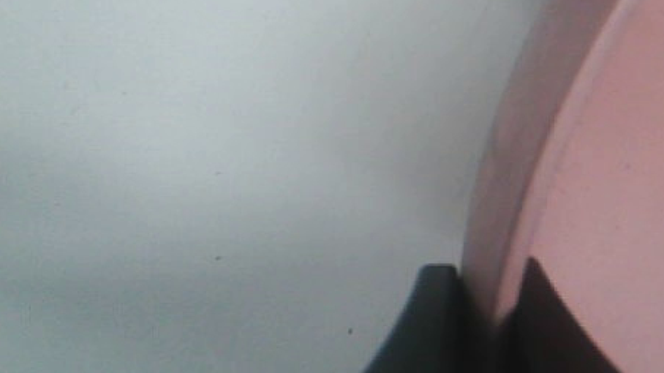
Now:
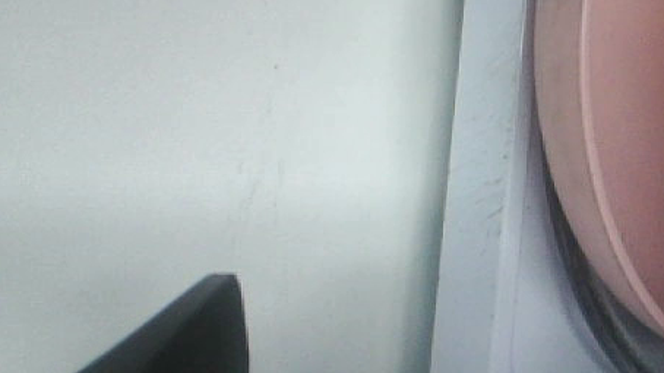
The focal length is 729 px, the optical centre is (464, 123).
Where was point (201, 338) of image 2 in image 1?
on the gripper
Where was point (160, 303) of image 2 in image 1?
on the gripper
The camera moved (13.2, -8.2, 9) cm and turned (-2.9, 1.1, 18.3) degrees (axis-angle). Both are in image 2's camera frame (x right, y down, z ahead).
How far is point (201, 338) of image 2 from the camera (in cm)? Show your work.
Same point in image 1: it moves with the camera, so can't triangulate
Depth by eye ≈ 10.3 cm
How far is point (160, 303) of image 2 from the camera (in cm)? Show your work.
Same point in image 1: it moves with the camera, so can't triangulate
Depth by eye ≈ 9.6 cm
